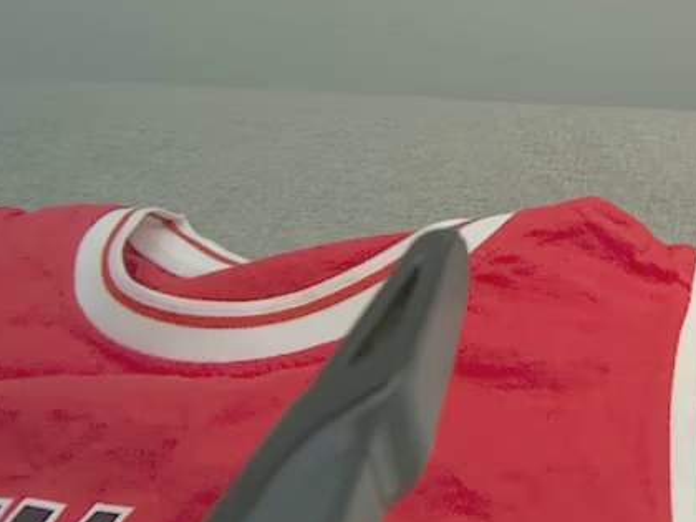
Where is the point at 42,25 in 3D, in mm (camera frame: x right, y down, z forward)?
(-257, -207, 789)

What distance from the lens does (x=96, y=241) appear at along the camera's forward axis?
1.001ft

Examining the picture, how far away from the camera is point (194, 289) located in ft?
0.905

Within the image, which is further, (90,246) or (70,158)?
(70,158)

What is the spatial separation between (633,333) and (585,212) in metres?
0.045

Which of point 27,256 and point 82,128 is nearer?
point 27,256

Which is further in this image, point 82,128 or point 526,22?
point 526,22

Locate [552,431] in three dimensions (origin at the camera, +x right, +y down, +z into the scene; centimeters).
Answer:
(5.5, 4.7, 22.2)

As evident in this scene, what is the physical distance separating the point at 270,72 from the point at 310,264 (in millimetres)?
485

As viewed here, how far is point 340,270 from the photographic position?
264 mm

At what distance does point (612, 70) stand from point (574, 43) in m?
0.036

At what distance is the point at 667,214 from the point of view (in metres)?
0.301

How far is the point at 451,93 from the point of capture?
660 mm

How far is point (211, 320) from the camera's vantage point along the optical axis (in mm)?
267

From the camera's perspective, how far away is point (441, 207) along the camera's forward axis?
1.073ft

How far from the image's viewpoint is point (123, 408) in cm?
24.9

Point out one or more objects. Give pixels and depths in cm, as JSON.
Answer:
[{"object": "garment", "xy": [567, 383], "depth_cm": 23.1}]

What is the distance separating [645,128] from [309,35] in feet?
1.235
